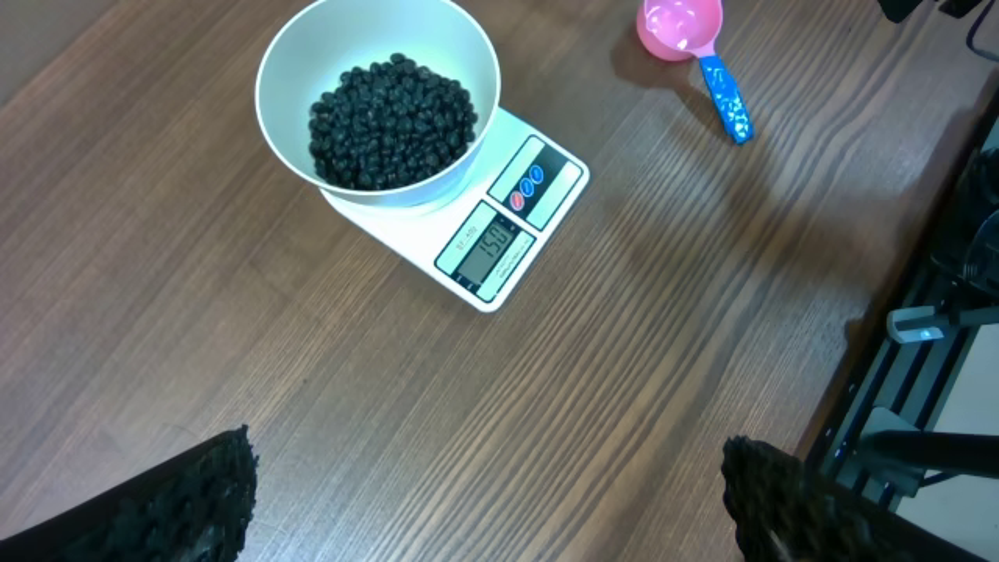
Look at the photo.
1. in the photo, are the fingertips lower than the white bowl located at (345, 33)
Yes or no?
yes
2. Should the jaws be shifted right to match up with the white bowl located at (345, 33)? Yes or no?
no
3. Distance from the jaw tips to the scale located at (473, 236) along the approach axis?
30.8 cm
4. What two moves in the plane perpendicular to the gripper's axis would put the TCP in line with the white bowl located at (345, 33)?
12.1 cm left / 7.3 cm up
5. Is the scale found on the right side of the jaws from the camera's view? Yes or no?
no
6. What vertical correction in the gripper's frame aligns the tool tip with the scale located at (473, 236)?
7.3 cm down
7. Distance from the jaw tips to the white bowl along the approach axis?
36.1 cm
